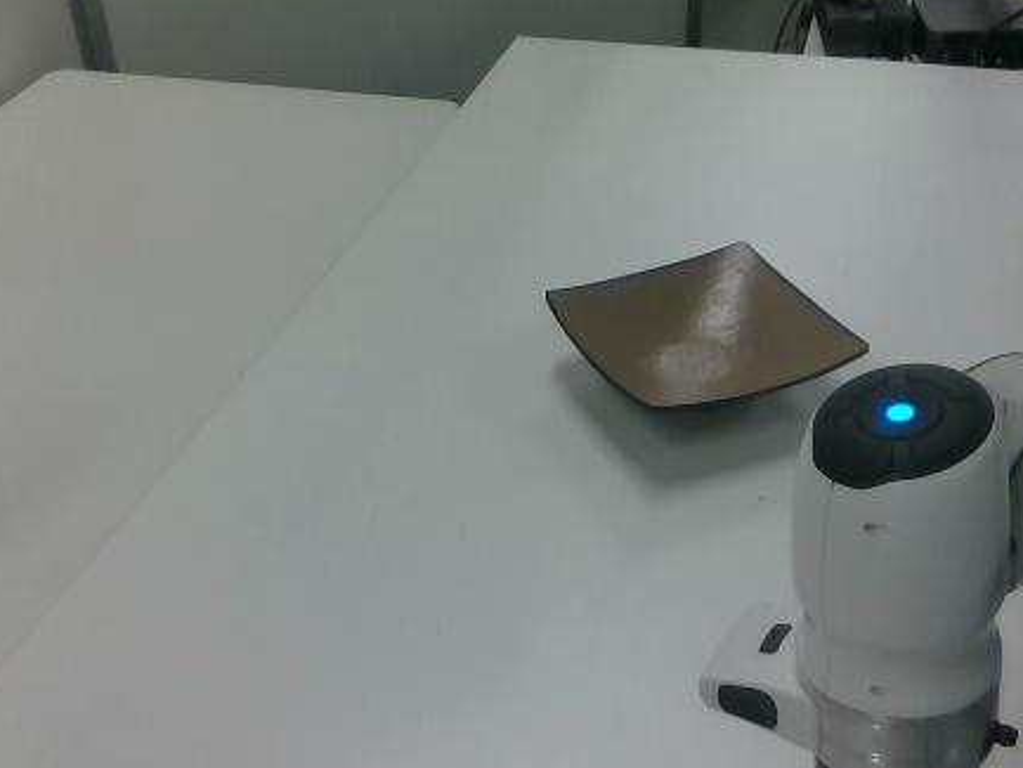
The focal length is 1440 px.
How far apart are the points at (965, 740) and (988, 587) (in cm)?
8.4
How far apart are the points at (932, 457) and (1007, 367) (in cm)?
10.3
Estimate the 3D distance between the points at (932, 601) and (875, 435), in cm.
7.0
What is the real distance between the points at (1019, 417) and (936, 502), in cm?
7.3
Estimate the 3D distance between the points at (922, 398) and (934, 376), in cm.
1.4
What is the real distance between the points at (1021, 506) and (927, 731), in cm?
10.3
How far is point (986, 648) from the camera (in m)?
0.606
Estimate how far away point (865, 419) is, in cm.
57.3
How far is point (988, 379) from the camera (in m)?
0.598
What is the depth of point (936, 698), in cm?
60.2
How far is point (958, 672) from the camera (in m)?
0.600
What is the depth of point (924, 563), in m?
0.559
